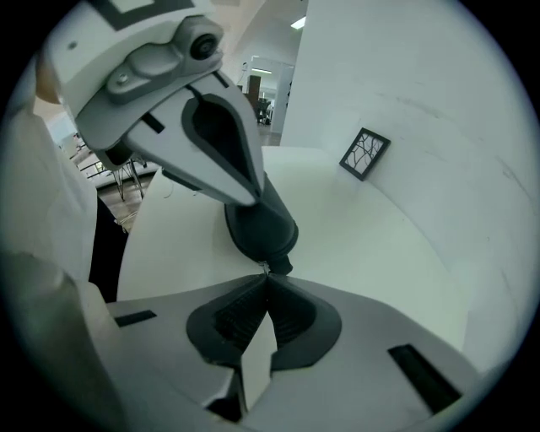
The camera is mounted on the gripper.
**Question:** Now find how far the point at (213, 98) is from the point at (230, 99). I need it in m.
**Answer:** 0.014 m

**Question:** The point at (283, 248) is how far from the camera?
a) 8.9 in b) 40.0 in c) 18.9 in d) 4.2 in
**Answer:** d

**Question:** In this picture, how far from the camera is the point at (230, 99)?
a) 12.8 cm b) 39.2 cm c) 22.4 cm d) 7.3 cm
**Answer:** d

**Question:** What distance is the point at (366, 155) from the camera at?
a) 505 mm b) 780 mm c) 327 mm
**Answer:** c

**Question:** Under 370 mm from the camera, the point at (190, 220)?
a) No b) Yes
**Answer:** b

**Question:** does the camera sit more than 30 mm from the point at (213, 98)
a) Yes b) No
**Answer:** a

